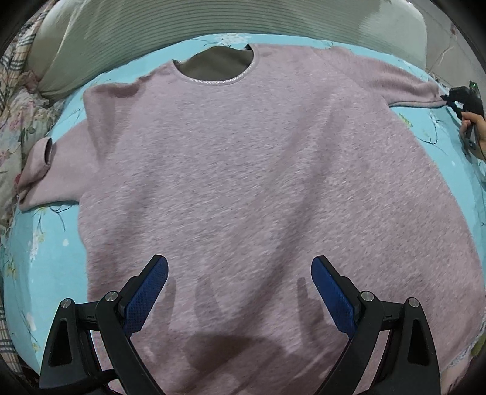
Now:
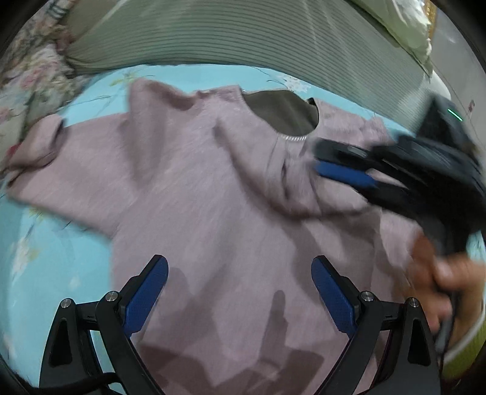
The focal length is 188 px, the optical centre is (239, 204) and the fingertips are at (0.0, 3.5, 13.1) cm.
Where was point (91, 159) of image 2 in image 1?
[73, 157]
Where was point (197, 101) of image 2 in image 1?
[141, 86]
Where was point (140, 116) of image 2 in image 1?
[92, 114]
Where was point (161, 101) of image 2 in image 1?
[108, 97]
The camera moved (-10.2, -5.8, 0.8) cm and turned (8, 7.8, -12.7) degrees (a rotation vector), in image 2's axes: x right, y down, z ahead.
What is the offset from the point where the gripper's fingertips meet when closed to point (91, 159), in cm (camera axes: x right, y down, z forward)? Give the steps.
Same point in image 1: (73, 157)
Lens distortion: too large to triangulate
Depth ≈ 19.3 cm
Right of the camera ≈ -20.2 cm
Down from the camera ≈ -6.1 cm
From the fingertips = (right, down, depth) - fingertips = (-20.2, -6.1, 19.3) - (0.0, 3.5, 13.1) = (-20.2, -9.6, 6.2) cm
Between the fingers? no
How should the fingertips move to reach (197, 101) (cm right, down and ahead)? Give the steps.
Same point in image 1: (141, 86)
Lens distortion: too large to triangulate
Depth ≈ 24.3 cm
Right of the camera ≈ -6.1 cm
Down from the camera ≈ -15.1 cm
From the fingertips = (right, down, depth) - fingertips = (-6.1, -15.1, 24.3) - (0.0, 3.5, 13.1) = (-6.1, -18.6, 11.2) cm
Between the fingers? no
